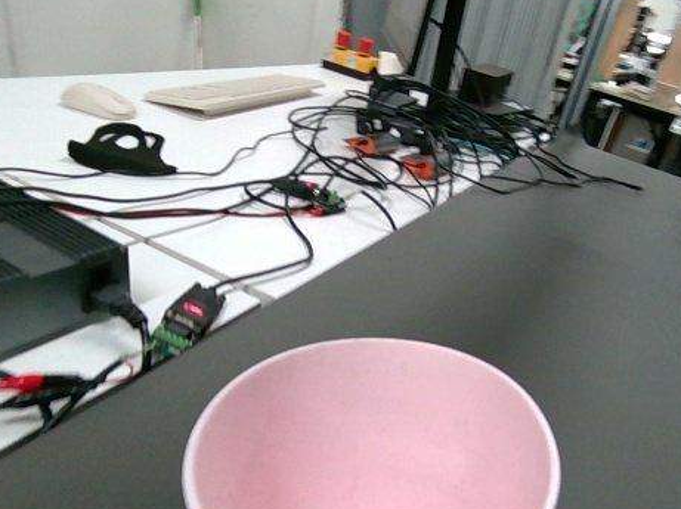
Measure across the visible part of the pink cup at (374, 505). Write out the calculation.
Real size ≈ 6.7 cm
Edge pixels: (186, 505), (554, 505)
Apparent size = 554 − 186 = 368 px
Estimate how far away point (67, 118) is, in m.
0.816
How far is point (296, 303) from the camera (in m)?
0.533
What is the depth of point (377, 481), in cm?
15.5
